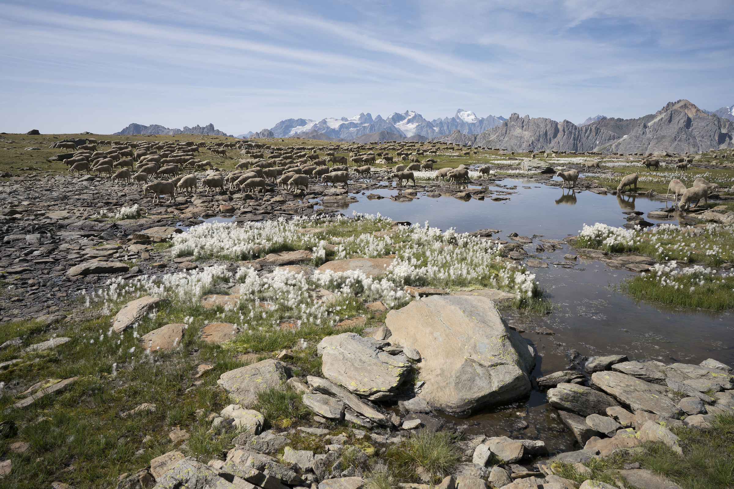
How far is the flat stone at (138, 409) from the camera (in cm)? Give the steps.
Edges: (121, 414), (155, 407)
Real span ≈ 22.7 cm
Span in the image = √((155 - 121)² + (414 - 407)²) = 35 px
Focal length ≈ 510 px
Depth = focal length × real span / span in the image = 510 × 22.7 / 35 = 330.8 cm
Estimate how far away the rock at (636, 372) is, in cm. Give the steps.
Edges: (612, 365), (665, 383)
Real span ≈ 43.3 cm
Span in the image = √((665 - 612)² + (383 - 365)²) = 56 px
Depth = focal length × real span / span in the image = 510 × 43.3 / 56 = 394.3 cm
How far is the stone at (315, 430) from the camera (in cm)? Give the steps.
Edges: (297, 428), (328, 432)
Real span ≈ 18.3 cm
Span in the image = √((328 - 297)² + (432 - 428)²) = 31 px
Depth = focal length × real span / span in the image = 510 × 18.3 / 31 = 301.1 cm
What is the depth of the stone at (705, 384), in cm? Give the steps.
Edges: (685, 384), (719, 384)
Real span ≈ 24.3 cm
Span in the image = 719 - 685 = 34 px
Depth = focal length × real span / span in the image = 510 × 24.3 / 34 = 364.5 cm
